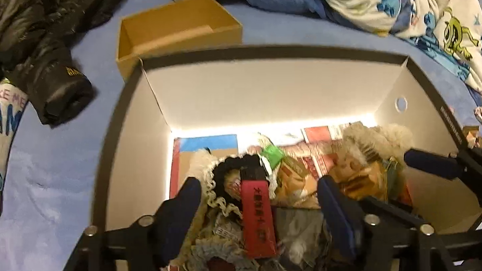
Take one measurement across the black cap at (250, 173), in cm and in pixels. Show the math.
Actual span ≈ 2.3 cm
Edges: (240, 173), (266, 173)
Span in the image = 266 - 240 = 26 px
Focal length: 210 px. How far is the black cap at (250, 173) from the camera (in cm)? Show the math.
Depth = focal length · actual span / span in the image = 210 · 2.3 / 26 = 18.6 cm
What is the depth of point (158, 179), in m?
0.192
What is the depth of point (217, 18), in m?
0.364
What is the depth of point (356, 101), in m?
0.248
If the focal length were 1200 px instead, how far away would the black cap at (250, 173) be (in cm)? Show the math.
Depth = focal length · actual span / span in the image = 1200 · 2.3 / 26 = 106.2 cm
